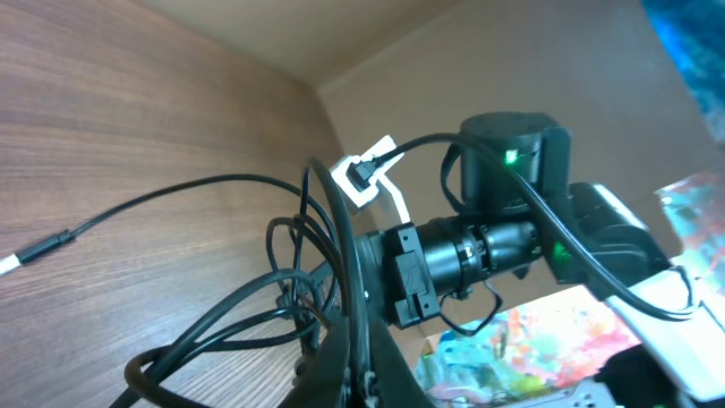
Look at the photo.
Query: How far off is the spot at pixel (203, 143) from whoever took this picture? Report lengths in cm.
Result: About 53.6 centimeters.
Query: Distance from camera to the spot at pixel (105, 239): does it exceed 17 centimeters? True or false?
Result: True.
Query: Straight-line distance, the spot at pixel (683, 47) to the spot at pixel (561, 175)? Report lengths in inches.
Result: About 82.1 inches.
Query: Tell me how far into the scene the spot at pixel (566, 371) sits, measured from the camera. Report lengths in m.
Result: About 2.227 meters.
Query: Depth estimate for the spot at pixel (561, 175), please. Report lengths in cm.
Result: About 25.6 centimeters.
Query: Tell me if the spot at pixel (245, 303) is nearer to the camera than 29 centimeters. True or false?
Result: False.
